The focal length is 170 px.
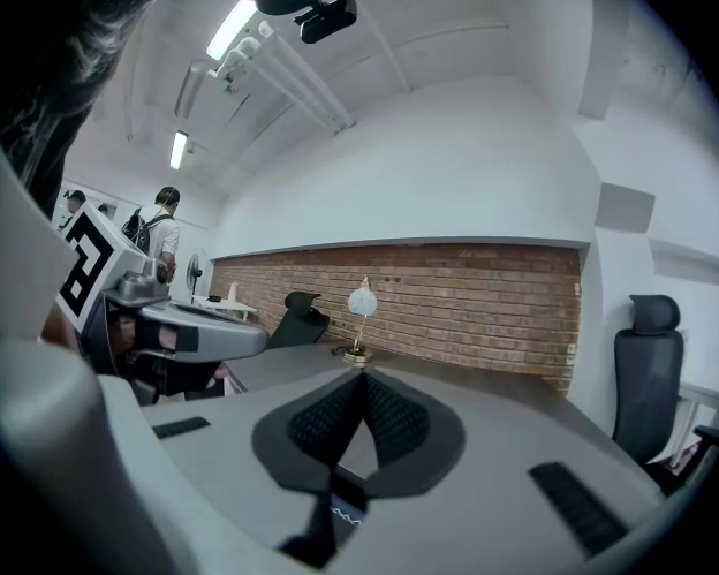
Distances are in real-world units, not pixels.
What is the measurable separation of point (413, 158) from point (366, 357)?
125.1 centimetres

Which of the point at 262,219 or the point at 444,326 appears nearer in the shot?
the point at 444,326

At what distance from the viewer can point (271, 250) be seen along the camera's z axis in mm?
1728

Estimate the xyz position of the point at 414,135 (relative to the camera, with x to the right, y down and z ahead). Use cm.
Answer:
(39.9, -111.7, 98.8)

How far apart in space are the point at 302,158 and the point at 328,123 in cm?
53.4

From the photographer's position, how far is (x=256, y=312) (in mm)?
1920

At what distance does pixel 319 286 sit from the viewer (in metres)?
1.401

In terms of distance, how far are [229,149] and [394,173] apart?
119.26 inches

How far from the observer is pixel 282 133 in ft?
5.899

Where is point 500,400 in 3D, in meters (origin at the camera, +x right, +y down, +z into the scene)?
(0.470, 0.386, 0.428)

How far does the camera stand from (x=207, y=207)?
3073 millimetres

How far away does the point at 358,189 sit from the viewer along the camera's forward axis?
1168 millimetres

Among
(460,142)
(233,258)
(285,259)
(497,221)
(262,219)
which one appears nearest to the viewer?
(497,221)

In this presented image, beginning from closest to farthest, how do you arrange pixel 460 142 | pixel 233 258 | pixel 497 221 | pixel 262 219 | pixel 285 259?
pixel 497 221, pixel 460 142, pixel 285 259, pixel 262 219, pixel 233 258

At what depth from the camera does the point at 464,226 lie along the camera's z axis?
76.7 cm

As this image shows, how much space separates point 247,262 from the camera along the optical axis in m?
2.280

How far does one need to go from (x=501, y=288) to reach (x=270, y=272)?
6.849 feet

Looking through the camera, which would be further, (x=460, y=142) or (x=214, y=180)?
(x=214, y=180)

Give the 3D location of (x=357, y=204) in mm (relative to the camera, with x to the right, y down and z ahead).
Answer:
(-14, -584, 1148)

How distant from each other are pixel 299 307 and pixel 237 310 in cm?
99.3

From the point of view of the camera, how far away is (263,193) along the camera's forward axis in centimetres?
212.3

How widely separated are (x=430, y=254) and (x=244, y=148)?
3.233 meters
